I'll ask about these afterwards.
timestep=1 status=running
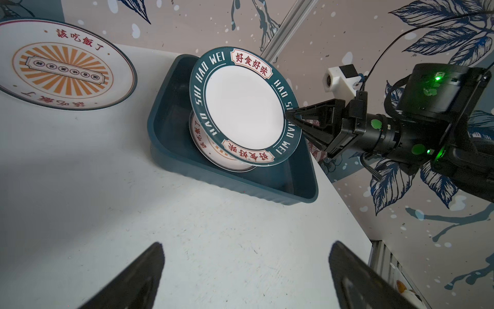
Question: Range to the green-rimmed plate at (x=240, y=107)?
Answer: 10.2 inches

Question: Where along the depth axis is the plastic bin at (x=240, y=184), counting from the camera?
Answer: 11.3 inches

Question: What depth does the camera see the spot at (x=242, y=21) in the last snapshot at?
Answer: 20.4 inches

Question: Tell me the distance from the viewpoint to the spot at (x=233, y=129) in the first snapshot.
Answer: 9.4 inches

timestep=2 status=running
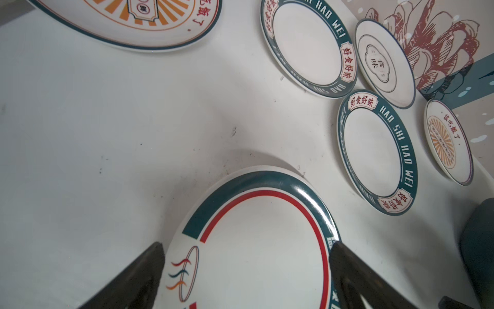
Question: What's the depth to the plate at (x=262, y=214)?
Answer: 7.0 inches

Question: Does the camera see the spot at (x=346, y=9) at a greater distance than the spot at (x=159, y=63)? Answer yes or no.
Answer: Yes

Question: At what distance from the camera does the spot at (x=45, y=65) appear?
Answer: 5.3 inches

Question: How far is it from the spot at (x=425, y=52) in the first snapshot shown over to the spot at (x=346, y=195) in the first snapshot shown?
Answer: 16.8 inches

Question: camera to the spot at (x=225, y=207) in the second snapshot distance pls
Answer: 6.2 inches

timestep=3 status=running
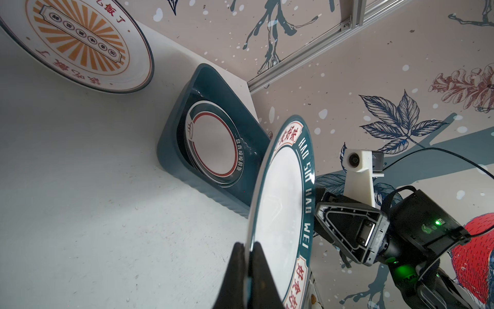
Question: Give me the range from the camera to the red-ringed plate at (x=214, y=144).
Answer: 15.3 inches

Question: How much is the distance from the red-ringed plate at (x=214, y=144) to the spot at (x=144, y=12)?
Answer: 11.2 inches

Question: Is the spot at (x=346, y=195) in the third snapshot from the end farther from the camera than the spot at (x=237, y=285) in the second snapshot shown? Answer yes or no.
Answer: Yes

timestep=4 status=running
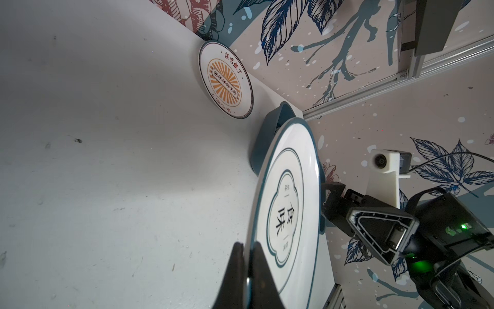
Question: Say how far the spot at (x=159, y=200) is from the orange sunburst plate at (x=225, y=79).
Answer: 11.6 inches

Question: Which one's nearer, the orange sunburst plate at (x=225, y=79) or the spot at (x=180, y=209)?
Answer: The spot at (x=180, y=209)

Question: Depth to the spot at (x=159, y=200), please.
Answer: 9.9 inches

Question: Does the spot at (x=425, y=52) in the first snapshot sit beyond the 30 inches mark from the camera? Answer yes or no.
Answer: No

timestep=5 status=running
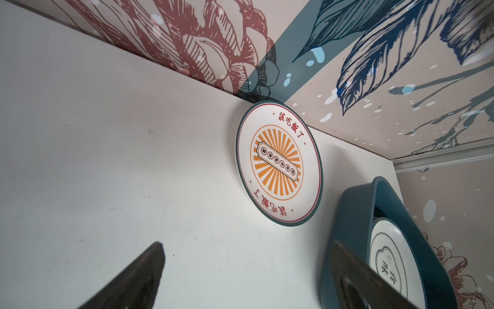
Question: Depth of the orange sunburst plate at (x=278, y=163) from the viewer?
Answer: 10.6 inches

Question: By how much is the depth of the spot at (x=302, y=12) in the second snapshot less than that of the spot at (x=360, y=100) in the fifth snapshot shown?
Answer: 1.9 inches

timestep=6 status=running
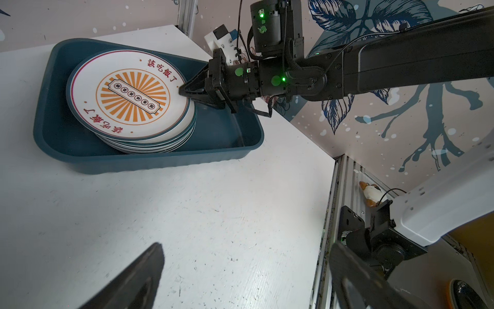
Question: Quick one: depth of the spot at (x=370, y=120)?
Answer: 20.5 inches

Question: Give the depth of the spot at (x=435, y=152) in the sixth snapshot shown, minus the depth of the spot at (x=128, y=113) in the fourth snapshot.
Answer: 9.7 inches

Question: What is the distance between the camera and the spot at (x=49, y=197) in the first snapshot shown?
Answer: 7.9 inches

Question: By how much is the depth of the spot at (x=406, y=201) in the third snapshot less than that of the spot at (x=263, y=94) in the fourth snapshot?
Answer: 12.3 inches

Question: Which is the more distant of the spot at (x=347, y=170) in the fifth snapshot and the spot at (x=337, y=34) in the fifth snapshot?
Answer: The spot at (x=347, y=170) in the fifth snapshot

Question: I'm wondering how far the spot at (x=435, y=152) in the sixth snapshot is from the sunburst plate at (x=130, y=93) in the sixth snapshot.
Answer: 30.4 inches

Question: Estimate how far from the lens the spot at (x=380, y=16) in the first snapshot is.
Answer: 17.6 inches

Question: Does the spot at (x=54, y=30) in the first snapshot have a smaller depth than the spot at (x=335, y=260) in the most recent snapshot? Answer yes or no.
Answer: No

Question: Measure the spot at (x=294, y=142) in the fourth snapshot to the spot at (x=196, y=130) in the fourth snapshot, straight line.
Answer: 8.7 inches

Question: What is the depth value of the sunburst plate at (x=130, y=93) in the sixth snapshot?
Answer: 12.3 inches

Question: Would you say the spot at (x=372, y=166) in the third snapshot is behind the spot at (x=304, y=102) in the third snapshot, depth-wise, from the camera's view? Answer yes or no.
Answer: No

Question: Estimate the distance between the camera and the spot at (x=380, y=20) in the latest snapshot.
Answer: 15.5 inches

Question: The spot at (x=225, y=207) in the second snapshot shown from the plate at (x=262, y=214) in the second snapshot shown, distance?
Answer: 1.7 inches

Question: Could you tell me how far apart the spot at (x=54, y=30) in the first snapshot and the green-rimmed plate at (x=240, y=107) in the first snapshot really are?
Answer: 13.3 inches

